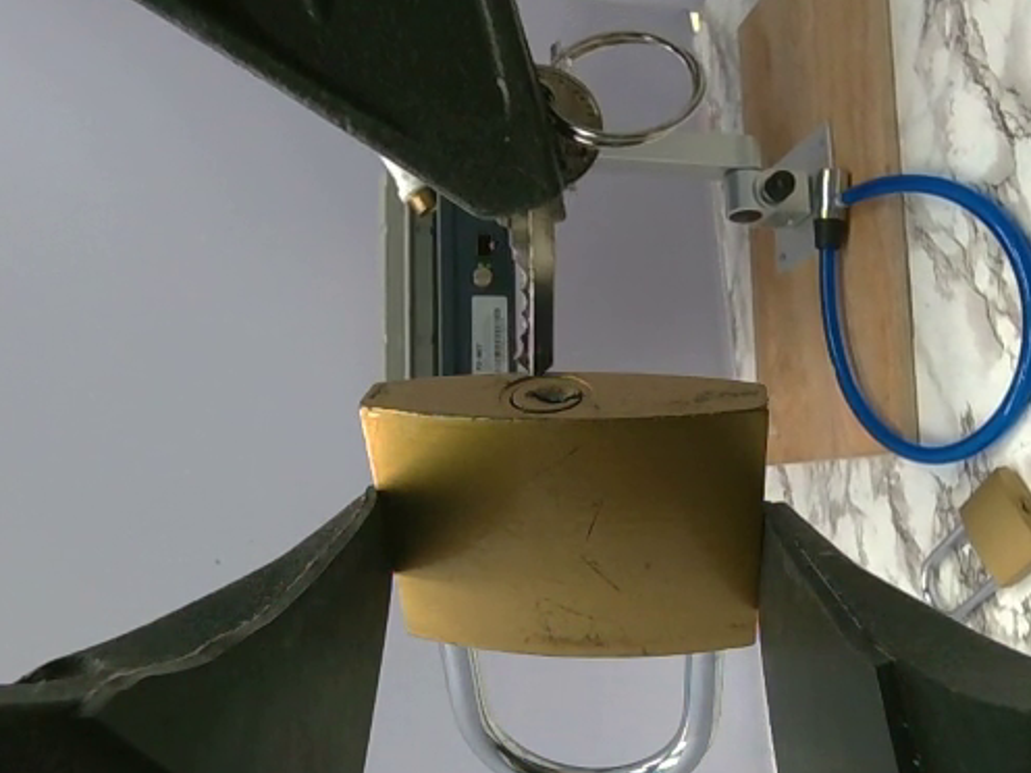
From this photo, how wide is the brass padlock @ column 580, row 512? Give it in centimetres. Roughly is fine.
6

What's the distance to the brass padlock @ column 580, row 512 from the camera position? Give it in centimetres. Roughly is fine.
13

